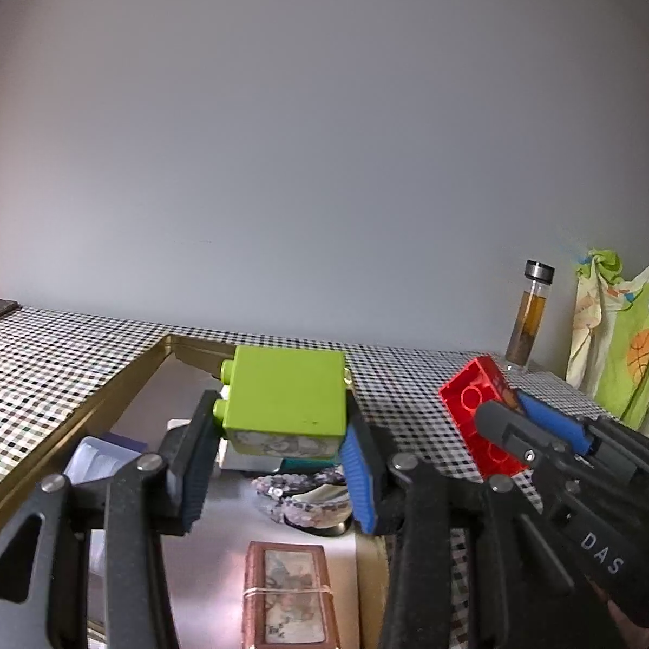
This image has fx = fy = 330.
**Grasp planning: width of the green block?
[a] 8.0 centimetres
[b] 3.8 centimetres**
[b] 3.8 centimetres

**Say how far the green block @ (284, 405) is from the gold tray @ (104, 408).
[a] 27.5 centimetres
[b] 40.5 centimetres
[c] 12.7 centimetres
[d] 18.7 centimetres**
[d] 18.7 centimetres

